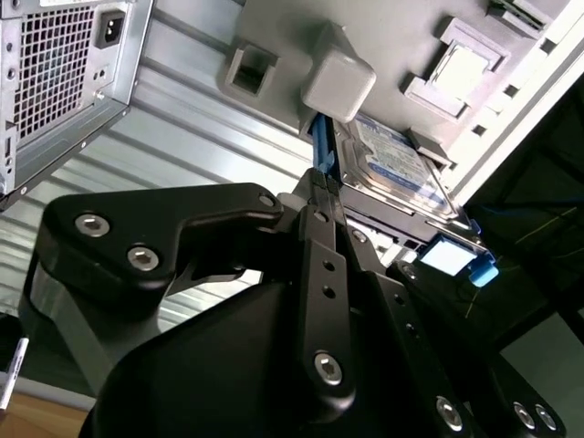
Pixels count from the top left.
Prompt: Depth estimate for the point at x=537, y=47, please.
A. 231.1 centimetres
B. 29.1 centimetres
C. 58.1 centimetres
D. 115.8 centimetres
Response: B.

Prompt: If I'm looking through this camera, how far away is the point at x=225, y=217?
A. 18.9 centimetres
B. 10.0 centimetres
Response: B.

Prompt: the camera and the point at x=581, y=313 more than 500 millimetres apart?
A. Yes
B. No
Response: A.

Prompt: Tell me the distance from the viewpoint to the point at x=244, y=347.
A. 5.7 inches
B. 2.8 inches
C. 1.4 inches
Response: B.

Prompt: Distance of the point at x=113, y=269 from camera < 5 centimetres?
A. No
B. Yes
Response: A.

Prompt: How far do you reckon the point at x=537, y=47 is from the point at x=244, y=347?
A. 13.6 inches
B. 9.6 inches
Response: A.

